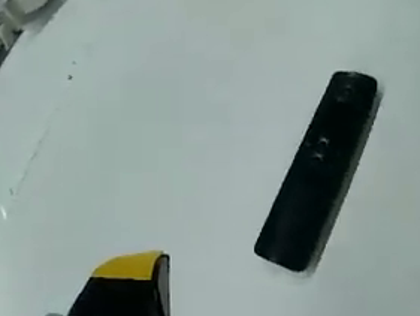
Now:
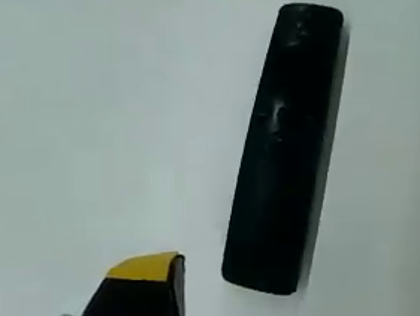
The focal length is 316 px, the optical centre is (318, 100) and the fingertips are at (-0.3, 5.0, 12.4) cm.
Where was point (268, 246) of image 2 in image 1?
[293, 233]
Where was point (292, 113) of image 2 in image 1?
[329, 145]
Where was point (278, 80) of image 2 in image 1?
[325, 122]
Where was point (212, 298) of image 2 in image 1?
[242, 269]
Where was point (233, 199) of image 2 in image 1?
[276, 198]
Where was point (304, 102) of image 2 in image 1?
[339, 140]
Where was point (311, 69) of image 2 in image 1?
[348, 118]
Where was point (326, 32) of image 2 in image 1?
[364, 93]
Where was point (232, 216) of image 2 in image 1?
[272, 209]
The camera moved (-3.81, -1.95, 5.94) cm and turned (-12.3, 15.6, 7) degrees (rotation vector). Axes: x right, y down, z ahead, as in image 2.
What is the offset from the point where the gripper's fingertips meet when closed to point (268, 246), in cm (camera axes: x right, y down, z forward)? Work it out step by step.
Same point in image 1: (293, 233)
Lens distortion: large, but it mostly cancels out here
Without the rotation = (293, 233) rotated by (12.3, -15.6, -7) degrees = (219, 170)
Shift in y = 170 - 246 = -76 px
Pixels from centre = 170 - 100 = 70 px
Depth = (focal length · move down - pixels from centre · move ahead) / shift = (316 · (-1.95) - 70 · 5.94) / (-76) = (-616.2 - 415.8) / (-76) = -1032 / (-76) = 13.6 cm
Right of the camera ≈ -2.3 cm
Down from the camera ≈ 6.8 cm
From the fingertips = (right, down, depth) - fingertips = (-2.3, 6.8, 13.6) - (-0.3, 5.0, 12.4) = (-2.0, 1.8, 1.2) cm
Would the fingertips close on that exact spot? maybe
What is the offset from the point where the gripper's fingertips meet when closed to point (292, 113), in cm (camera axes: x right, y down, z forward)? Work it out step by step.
Same point in image 1: (329, 145)
Lens distortion: small
Without the rotation = (329, 145) rotated by (12.3, -15.6, -7) degrees = (243, 81)
Shift in x = 243 - 292 = -49 px
Pixels from centre = 243 - 318 = -75 px
Depth = (focal length · move right - pixels from centre · move ahead) / shift = (316 · (-3.81) - (-75) · 5.94) / (-49) = (-1203.96 - (-445.5)) / (-49) = -758.46 / (-49) = 15.5 cm
Right of the camera = (x - centre x) · depth / focal length = (292 - 318) · 15.5 / 316 = -1.3 cm
Down from the camera = (y - centre y) · depth / focal length = (113 - 100) · 15.5 / 316 = 0.6 cm
From the fingertips = (right, down, depth) - fingertips = (-1.3, 0.6, 15.5) - (-0.3, 5.0, 12.4) = (-1.0, -4.4, 3.1) cm
Would the fingertips close on that exact spot? no
